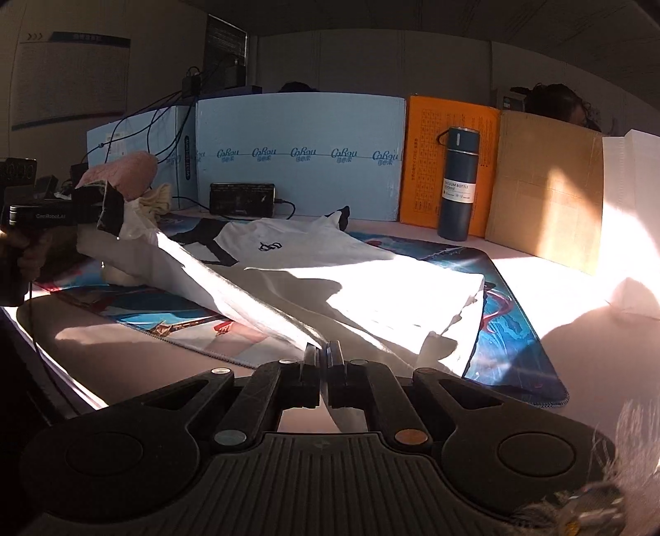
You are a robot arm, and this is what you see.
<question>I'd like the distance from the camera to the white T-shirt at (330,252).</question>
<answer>17.2in</answer>
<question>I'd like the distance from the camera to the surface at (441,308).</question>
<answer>12.2in</answer>
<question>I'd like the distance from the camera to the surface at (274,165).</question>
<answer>25.0in</answer>
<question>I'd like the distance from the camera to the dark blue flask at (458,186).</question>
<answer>20.5in</answer>
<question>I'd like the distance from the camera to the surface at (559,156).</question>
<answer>16.3in</answer>
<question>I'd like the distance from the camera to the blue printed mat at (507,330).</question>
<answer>10.8in</answer>
